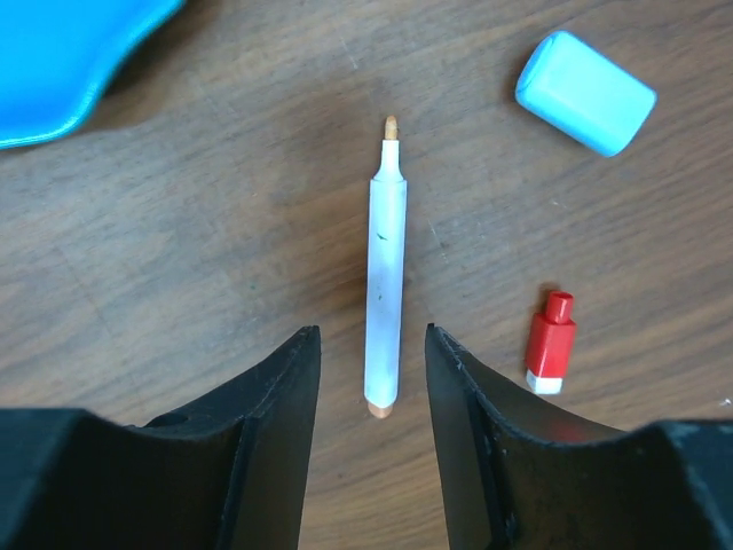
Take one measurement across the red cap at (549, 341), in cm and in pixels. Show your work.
Physical size ≈ 1.6 cm
Opposite edges: (530, 338), (571, 346)
Size in the image = √((571 − 530)² + (346 − 338)²) = 42 px
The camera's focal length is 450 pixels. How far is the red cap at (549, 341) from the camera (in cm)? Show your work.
Depth = focal length × physical size / size in the image = 450 × 1.6 / 42 = 17.1 cm
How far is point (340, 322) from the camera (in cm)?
17.7
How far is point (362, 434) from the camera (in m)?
0.195
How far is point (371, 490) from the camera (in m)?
0.205
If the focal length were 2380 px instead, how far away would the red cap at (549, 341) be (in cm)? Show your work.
Depth = focal length × physical size / size in the image = 2380 × 1.6 / 42 = 90.7 cm
